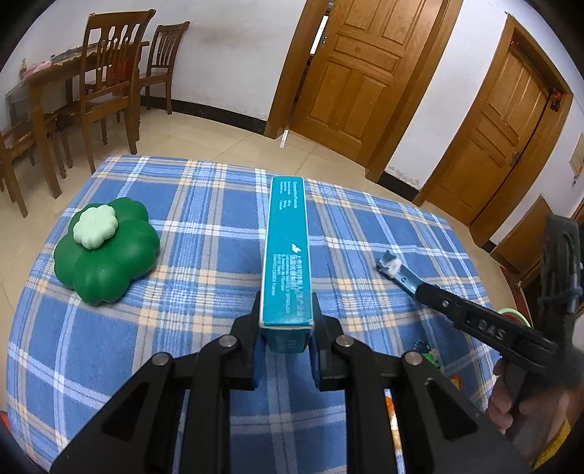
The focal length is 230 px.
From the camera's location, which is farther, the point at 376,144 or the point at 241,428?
the point at 376,144

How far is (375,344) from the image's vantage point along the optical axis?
0.155 m

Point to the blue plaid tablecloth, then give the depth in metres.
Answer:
(204,204), 0.205 metres

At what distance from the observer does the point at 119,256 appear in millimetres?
119

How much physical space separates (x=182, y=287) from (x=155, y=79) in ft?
6.435

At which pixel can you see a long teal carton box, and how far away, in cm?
(287, 252), 9.4 cm

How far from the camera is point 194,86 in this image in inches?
58.15

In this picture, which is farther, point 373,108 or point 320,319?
point 373,108

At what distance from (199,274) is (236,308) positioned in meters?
0.039

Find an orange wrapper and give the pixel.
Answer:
(454, 381)

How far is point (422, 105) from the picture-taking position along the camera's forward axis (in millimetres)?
1138

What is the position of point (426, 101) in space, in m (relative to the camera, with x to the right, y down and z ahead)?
(0.940, -0.957, 1.102)

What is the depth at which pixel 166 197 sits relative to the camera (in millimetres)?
197

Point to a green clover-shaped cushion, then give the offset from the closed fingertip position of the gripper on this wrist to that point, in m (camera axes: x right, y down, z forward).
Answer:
(106, 252), offset (-0.123, -0.027, -0.017)

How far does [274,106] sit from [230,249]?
1672 mm

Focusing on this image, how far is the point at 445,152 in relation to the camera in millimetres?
1291

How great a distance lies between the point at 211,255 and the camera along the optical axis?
17.0 centimetres

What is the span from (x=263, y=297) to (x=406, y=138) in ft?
5.594

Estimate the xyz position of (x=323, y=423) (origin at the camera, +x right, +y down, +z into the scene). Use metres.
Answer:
(0.022, 0.116, 0.107)

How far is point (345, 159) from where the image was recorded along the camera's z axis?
1.787 m

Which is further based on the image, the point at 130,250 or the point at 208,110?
the point at 208,110
